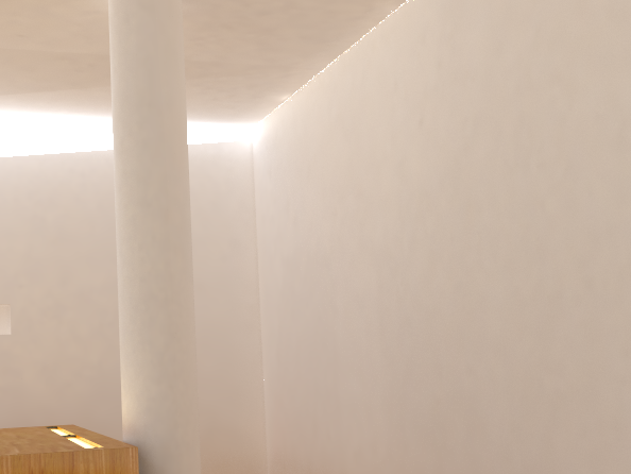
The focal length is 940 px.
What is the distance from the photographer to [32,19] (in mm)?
5814

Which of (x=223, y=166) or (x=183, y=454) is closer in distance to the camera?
(x=183, y=454)

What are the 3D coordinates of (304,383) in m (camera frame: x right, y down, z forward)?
(-0.09, 1.16, 7.48)

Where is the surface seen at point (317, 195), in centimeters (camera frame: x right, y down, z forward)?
(1, -32, 722)

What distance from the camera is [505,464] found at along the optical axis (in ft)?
15.5

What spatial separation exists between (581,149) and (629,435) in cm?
122

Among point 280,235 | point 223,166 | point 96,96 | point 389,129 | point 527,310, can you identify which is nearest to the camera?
point 527,310

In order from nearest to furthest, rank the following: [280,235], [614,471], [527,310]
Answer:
1. [614,471]
2. [527,310]
3. [280,235]

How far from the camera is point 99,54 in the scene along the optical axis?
654 centimetres

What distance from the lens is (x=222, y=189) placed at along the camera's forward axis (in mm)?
8658

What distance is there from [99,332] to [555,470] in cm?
478

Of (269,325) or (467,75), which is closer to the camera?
(467,75)

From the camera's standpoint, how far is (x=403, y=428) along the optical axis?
5.80 m

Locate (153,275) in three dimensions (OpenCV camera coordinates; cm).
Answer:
(-88, 21, 506)

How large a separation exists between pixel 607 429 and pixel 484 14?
2179 mm

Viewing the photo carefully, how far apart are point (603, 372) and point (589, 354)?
121 millimetres

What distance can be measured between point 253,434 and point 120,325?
355 centimetres

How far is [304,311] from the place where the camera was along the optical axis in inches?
295

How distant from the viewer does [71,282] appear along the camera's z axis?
26.4 feet

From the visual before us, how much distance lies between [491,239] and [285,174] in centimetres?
331

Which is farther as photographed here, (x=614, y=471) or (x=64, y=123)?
(x=64, y=123)

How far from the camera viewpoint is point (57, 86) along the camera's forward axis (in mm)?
7129

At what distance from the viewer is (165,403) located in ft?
16.3
